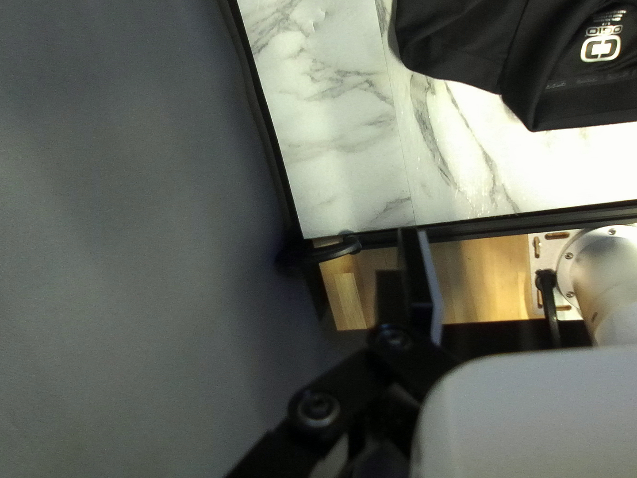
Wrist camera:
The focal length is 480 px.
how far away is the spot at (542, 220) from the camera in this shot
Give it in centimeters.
56.0 cm
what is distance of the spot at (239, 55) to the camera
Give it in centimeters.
59.0 cm
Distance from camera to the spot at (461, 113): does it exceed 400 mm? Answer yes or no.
yes
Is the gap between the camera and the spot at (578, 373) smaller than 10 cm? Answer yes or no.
yes
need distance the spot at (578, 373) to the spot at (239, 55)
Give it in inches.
23.2 in
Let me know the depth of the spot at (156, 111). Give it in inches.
18.1 in
